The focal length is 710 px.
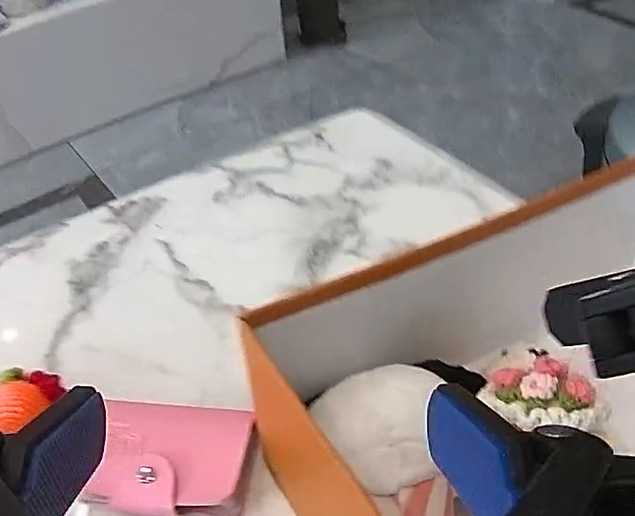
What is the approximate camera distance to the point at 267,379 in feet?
1.042

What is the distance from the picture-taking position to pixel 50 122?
5.078 ft

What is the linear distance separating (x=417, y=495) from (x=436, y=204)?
1.068ft

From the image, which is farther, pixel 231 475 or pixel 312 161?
pixel 312 161

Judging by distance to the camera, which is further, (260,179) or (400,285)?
(260,179)

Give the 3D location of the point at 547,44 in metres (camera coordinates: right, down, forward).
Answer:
(0.654, -0.593, 1.867)

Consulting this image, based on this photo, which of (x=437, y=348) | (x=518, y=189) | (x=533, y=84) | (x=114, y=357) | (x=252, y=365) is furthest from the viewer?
(x=533, y=84)

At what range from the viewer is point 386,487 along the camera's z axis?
31.1cm

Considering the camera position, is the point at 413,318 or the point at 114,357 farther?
the point at 114,357

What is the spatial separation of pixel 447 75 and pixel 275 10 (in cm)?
47.6

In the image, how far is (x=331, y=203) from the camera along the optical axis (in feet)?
1.990

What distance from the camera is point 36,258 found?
1.874ft

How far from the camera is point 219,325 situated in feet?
1.630

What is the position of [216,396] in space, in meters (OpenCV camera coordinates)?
(-0.064, 0.089, 0.446)

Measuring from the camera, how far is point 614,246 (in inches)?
17.81

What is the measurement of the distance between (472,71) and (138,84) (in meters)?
0.839

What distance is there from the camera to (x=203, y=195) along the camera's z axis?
2.058 ft

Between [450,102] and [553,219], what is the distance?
1.281 m

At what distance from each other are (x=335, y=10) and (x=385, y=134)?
4.352 ft

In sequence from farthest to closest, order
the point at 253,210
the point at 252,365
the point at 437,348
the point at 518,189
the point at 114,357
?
the point at 518,189, the point at 253,210, the point at 114,357, the point at 437,348, the point at 252,365

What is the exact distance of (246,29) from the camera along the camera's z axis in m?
1.738

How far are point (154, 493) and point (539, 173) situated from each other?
3.882 feet

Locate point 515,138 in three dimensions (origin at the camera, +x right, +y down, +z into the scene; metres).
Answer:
(0.428, -0.253, 1.479)
